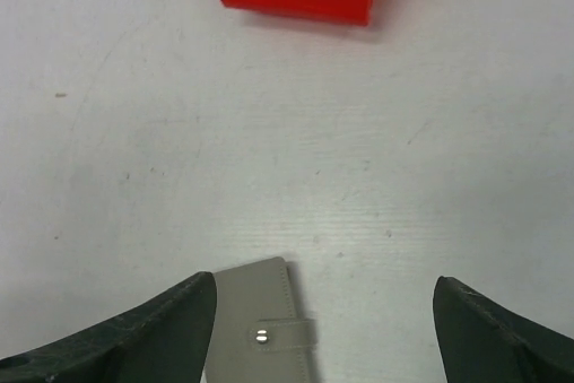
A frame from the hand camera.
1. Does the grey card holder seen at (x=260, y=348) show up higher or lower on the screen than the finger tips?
lower
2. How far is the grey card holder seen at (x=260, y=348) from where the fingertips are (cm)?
18.0
